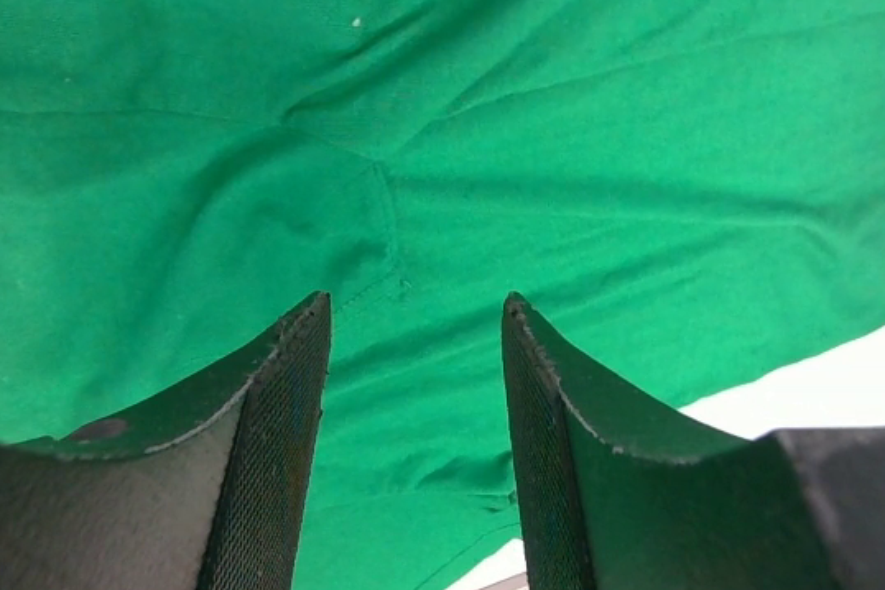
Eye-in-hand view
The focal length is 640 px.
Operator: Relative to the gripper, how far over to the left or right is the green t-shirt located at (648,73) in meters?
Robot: right by 0.082
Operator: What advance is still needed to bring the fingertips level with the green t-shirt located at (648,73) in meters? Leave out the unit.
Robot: 0.113
